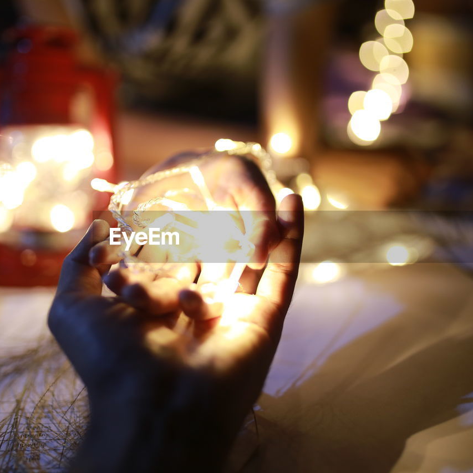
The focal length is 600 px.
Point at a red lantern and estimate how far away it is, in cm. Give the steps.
Location: (39, 154)
Edges: (22, 285), (54, 27)
Apparent size = √((54 − 22)² + (285 − 27)²) = 260 px
Real size ≈ 24.0 cm
Distance from the camera = focal length × real size ÷ apparent size = 600 × 24.0 ÷ 260 = 55.4 cm
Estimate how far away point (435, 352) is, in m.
0.417
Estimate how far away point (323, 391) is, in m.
0.391
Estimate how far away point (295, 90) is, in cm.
76.3
